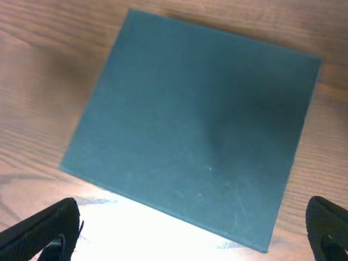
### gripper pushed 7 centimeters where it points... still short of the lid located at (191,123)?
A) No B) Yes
B

